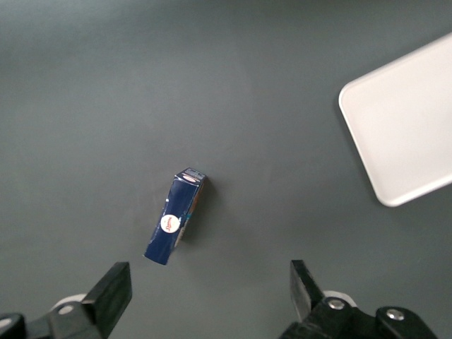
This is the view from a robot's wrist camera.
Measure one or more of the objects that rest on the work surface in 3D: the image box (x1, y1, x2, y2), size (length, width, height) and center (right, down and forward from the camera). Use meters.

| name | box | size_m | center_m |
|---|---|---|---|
| dark blue box | [144, 168, 206, 265] | [0.159, 0.048, 0.126] | [-0.086, 0.077, 0.518] |

